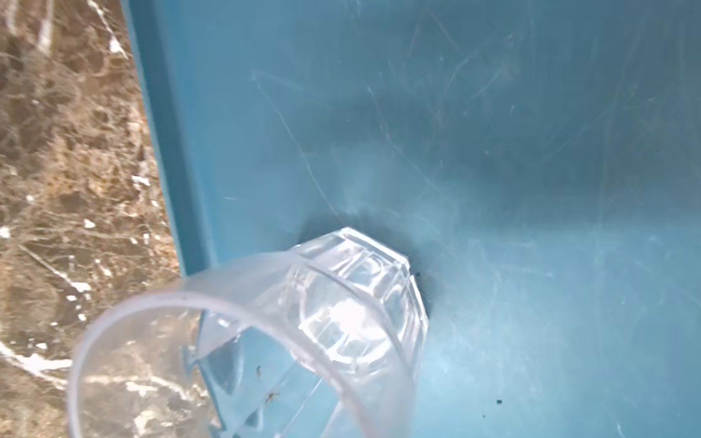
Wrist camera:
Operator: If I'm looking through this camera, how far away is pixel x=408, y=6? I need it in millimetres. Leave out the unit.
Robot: 151
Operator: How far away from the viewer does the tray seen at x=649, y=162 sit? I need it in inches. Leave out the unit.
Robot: 5.3
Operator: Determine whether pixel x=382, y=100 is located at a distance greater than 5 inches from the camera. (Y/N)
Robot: Y
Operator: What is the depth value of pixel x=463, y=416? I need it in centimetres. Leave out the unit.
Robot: 17.3
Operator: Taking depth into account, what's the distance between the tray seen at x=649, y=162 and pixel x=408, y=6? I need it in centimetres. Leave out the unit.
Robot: 9.3
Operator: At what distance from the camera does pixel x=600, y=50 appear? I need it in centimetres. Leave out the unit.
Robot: 13.4
